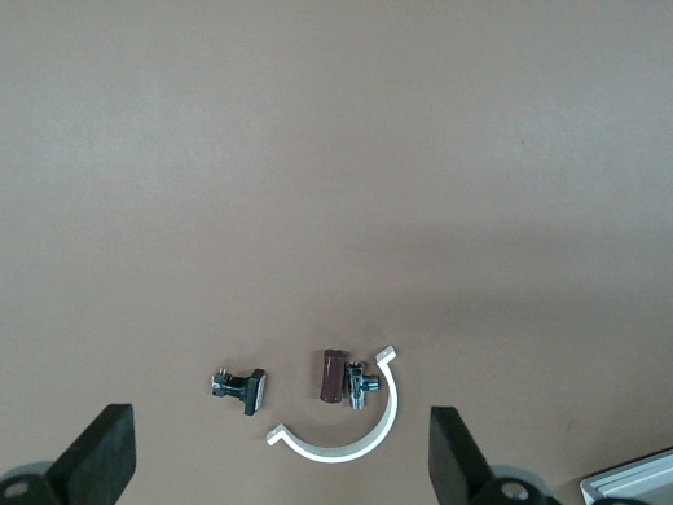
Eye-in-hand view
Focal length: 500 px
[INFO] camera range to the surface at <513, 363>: 26 inches
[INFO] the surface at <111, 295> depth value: 24 inches
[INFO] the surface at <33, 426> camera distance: 25 inches
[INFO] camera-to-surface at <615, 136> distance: 25 inches
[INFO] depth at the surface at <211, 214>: 24 inches
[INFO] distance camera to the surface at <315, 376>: 26 inches
